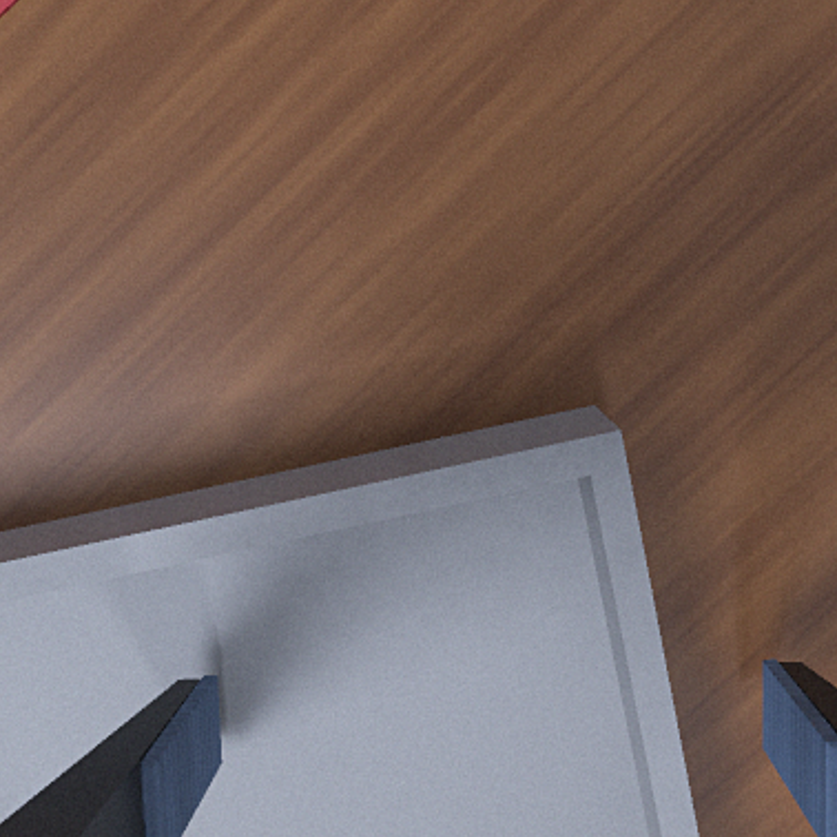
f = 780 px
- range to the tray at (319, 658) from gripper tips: 3.0 centimetres.
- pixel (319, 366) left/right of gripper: Left.
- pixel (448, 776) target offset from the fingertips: 0.7 centimetres to the left, 1.4 centimetres down and 0.5 centimetres forward.
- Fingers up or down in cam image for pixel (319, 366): Up.
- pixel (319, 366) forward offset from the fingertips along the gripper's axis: 0.5 centimetres.
